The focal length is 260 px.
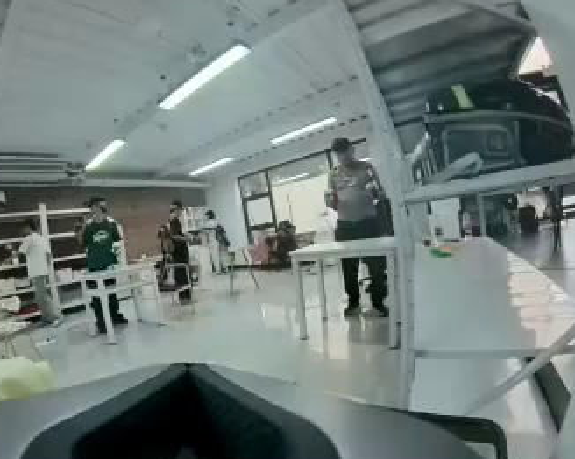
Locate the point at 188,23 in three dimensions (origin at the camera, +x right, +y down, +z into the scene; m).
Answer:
(-0.760, -1.931, 1.978)

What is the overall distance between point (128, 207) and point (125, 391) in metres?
5.57

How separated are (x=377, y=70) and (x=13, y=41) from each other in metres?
2.44

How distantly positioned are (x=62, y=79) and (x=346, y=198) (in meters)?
3.23

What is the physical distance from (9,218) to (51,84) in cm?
259.4

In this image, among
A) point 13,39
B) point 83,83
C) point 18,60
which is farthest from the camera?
point 83,83

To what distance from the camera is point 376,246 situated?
2.06 metres

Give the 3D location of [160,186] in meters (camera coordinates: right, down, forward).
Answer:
(-2.721, -0.983, 5.270)

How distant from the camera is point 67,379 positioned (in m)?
1.45

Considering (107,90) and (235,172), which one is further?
(235,172)

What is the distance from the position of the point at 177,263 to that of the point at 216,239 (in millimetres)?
1264

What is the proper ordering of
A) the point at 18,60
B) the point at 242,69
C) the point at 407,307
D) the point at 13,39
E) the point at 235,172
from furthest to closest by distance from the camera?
the point at 235,172, the point at 242,69, the point at 18,60, the point at 13,39, the point at 407,307

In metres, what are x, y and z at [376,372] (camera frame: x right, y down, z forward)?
(0.613, 0.892, 1.648)

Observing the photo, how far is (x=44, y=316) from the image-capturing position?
8.925 feet

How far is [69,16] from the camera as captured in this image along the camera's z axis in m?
1.29

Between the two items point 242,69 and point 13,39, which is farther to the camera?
point 242,69

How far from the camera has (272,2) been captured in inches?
80.86

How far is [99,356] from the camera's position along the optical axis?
1934mm

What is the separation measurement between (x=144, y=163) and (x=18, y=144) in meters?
2.46

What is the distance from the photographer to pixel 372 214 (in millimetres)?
2691

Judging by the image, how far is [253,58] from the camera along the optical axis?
112.21 inches

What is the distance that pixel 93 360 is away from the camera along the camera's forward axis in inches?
73.04

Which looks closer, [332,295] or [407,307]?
[407,307]
